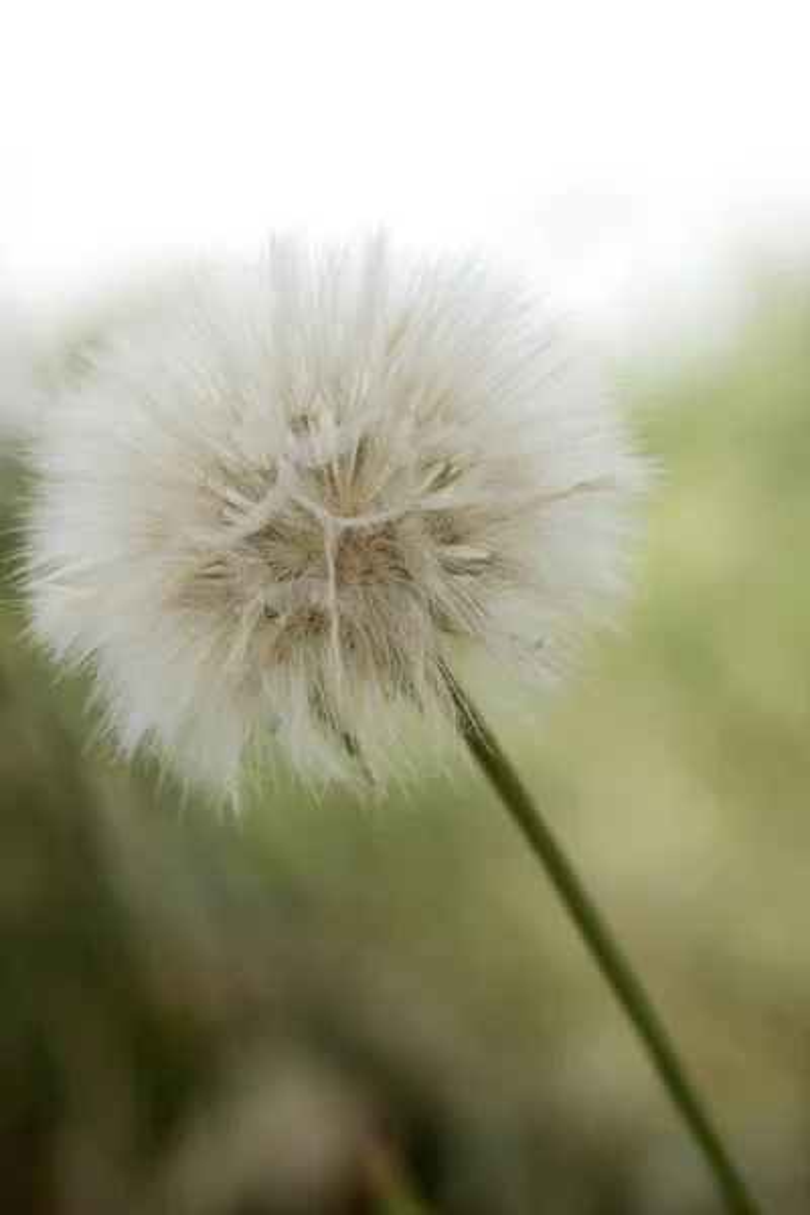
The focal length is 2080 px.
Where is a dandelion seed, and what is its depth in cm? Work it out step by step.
Position in the image: (325, 509)
Edges: (39, 624), (604, 393)
Apparent span = √((604 − 39)² + (624 − 393)²) = 610 px
Physical span ≈ 3.9 cm
Depth = focal length × physical span ÷ apparent span = 2080 × 3.9 ÷ 610 = 13.3 cm
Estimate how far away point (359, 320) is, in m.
0.133
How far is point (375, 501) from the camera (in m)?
0.130
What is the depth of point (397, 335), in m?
0.134
